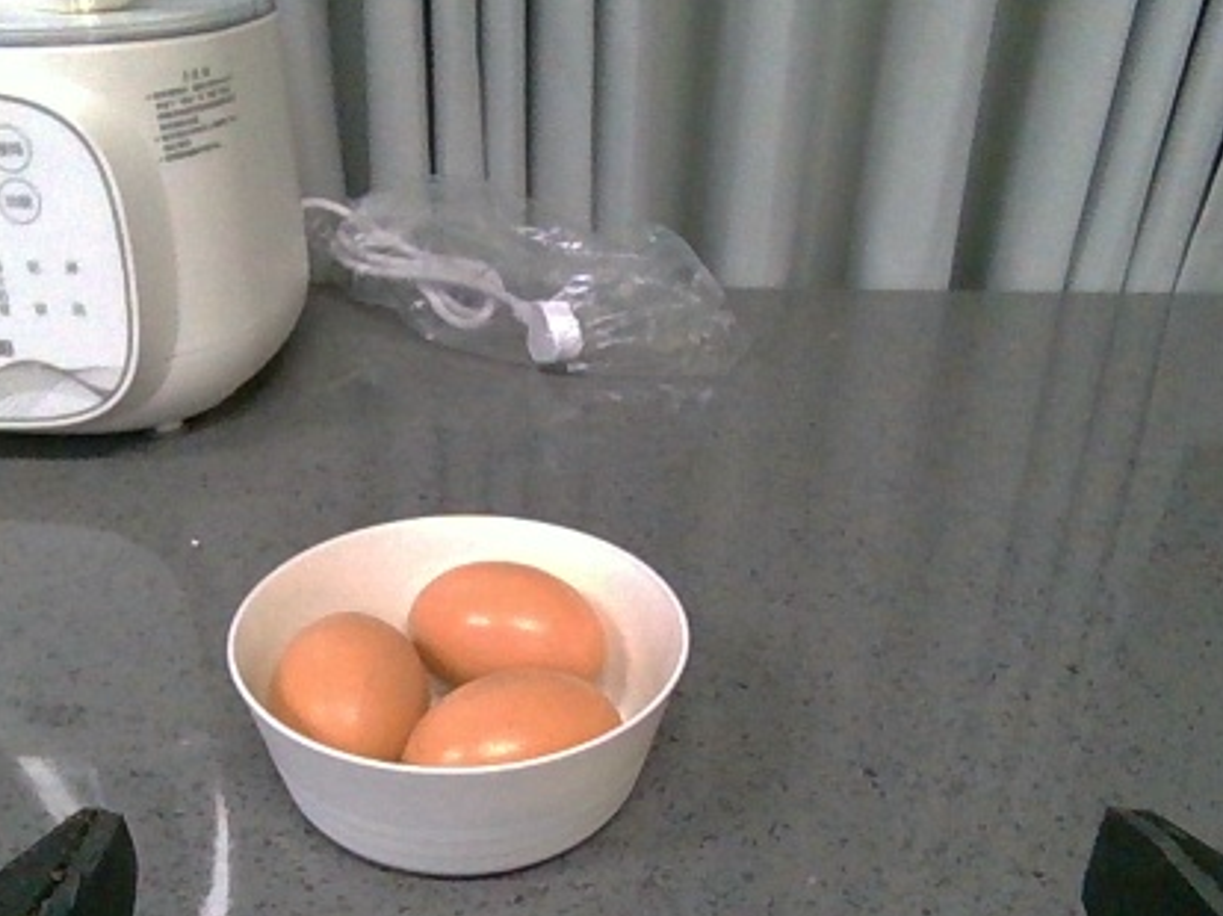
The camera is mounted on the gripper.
Operator: Is this statement true or false: the white bowl at pixel <409, 817> is larger than the egg at pixel <512, 713> in real life?
Robot: True
Operator: If a claw at its widest opening fit the white bowl at pixel <409, 817> with no room to spare, could it pick up the egg at pixel <512, 713>?
Robot: Yes
